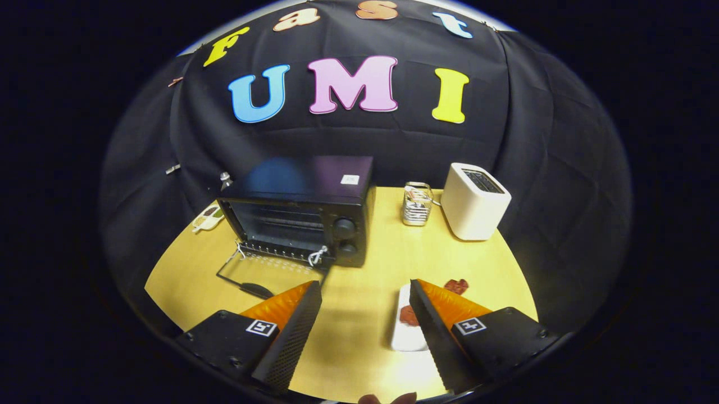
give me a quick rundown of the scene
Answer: A two-fingered gripper with orange and black fingers is over a yellowish wooden table. A black toaster oven, a boxy white item, a shiny metallic object and some reddish-brown pieces are on the table. Behind it is a black cloth backdrop with colorful letters.
Distance from camera: which is greater, the spot at (386,179) or the yellow worktop at pixel (359,337)? Answer in a sentence.
Answer: The spot at (386,179) sits farther back.
Estimate how far from the lens the spot at (344,116) is. A rough figure will do. Answer in a sentence.
Answer: Its depth is about 64 centimetres.
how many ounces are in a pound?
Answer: 16 ounces
Can you tell me which is farther away, the spot at pixel (406,337) or the spot at (232,247)? Answer in a sentence.
Answer: The farther one is the spot at (232,247).
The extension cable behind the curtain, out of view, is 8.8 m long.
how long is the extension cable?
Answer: 8.8 m
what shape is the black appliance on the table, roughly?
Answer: Boxy, rectangular
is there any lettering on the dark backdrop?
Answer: Yes, colorful letters
